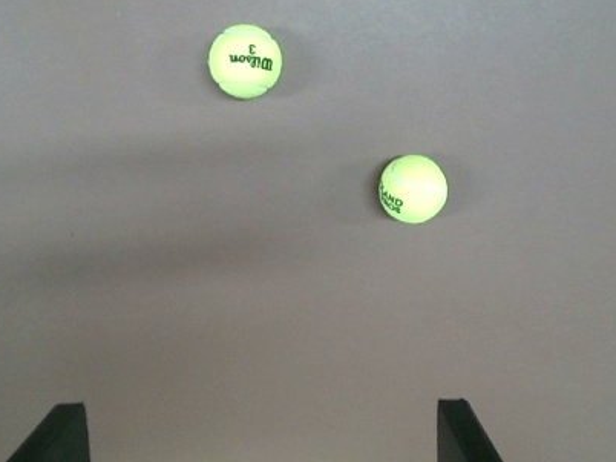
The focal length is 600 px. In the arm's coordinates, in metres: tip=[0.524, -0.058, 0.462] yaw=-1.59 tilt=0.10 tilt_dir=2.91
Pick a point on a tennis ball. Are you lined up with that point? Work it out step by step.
Tennis ball: at (245, 54)
Where the gripper would land: (296, 156)
Offset right in the picture ≈ -0.043 m
Offset up in the picture ≈ 0.104 m
Picture right, in the arm's axes = (cos(yaw), sin(yaw)) = (cos(-1.59), sin(-1.59)) = (-0.019, -1.000)
Picture up, in the arm's axes = (-sin(yaw), cos(yaw)) = (1.000, -0.019)
Move = offset right * picture right + offset up * picture up = -0.043 * (-0.019, -1.000) + 0.104 * (1.000, -0.019) = (0.105, 0.041) m
Goal = tip + move = (0.524, -0.058) + (0.105, 0.041) = (0.629, -0.017) m
Distance to move = sqrt(0.105^2 + 0.041^2) = 0.113 m
Lined up (within 0.02 m)? 0.113 >= 0.02, so no
